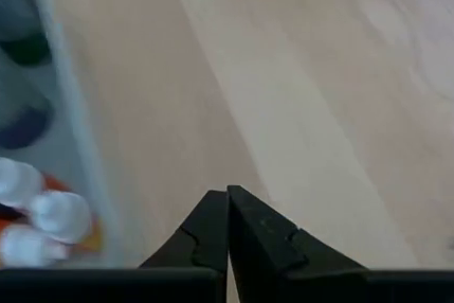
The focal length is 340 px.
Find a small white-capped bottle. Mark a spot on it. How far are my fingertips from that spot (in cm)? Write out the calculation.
Where the fingertips would meet: pixel (227, 197), depth ≈ 10.9 cm
Small white-capped bottle: pixel (60, 215), depth ≈ 11.9 cm
Ahead = object depth − fingertip depth = 11.9 − 10.9 = 1.0 cm
Right of the fingertips ≈ -5.7 cm
Down from the fingertips ≈ 0.8 cm
Straight-line distance = √(ahead² + right² + down²) = √(1.0² + (-5.7)² + 0.8²) = 5.8 cm
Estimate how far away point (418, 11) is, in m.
0.19
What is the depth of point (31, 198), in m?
0.13
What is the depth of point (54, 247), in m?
0.14
